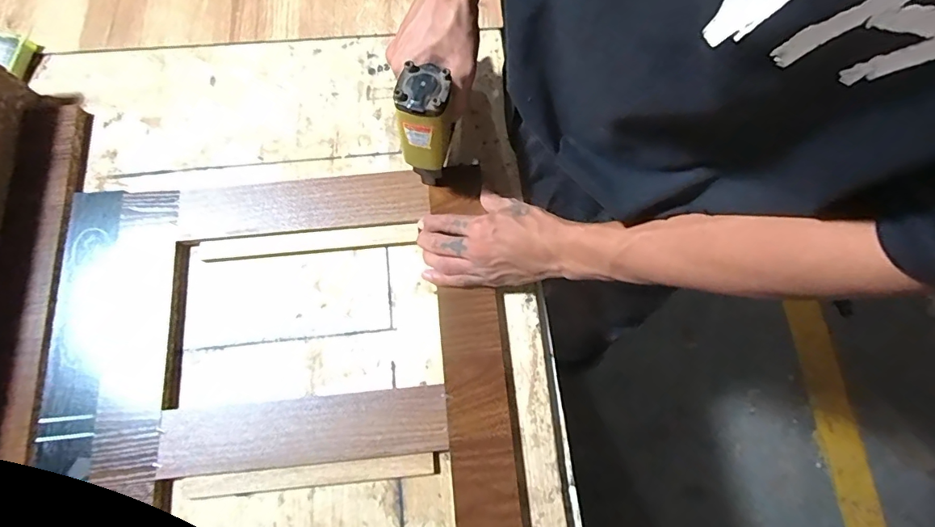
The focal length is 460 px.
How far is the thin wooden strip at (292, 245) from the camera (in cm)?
48.9
